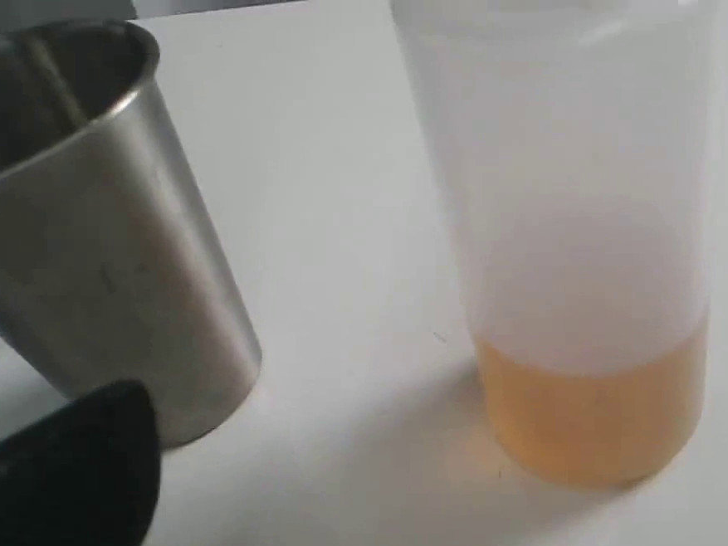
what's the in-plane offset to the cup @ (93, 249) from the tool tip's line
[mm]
Left: 94 mm; up: 9 mm.

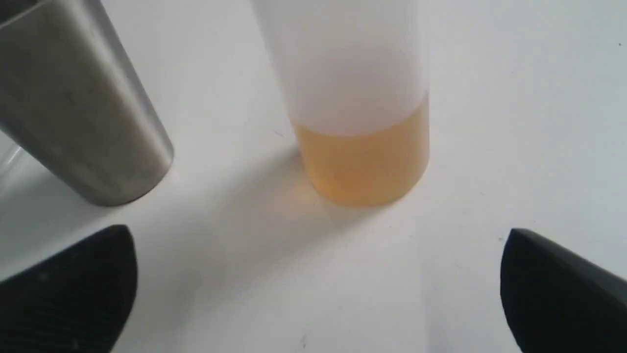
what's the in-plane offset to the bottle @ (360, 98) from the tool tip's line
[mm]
Right: 14 mm; up: 33 mm.

